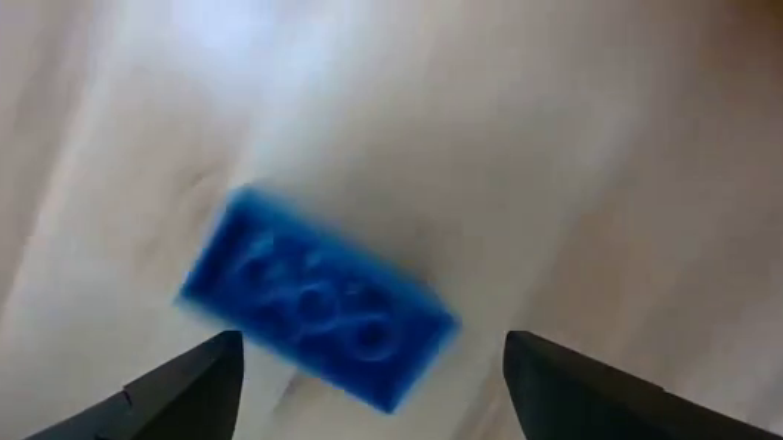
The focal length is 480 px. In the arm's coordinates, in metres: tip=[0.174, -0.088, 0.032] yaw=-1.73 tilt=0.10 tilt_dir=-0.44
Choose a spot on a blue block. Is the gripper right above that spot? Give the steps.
Blue block: at (318, 300)
Going straight down, the gripper lands at: (362, 328)
Gap right in the image ≈ -0.011 m
Gap up in the image ≈ 0.007 m
Image right, in the arm's axes = (cos(yaw), sin(yaw)) = (cos(-1.73), sin(-1.73)) = (-0.159, -0.987)
Image up, in the arm's axes = (-sin(yaw), cos(yaw)) = (0.987, -0.159)
Move = gap right × image right + gap up × image up = -0.011 × (-0.159, -0.987) + 0.007 × (0.987, -0.159) = (0.009, 0.010) m
New position = tip + move = (0.174, -0.088) + (0.009, 0.010) = (0.183, -0.078) m
Distance to move = √(0.009² + 0.010²) = 0.013 m
Lined up (within 0.02 m)? 0.013 < 0.02, so yes
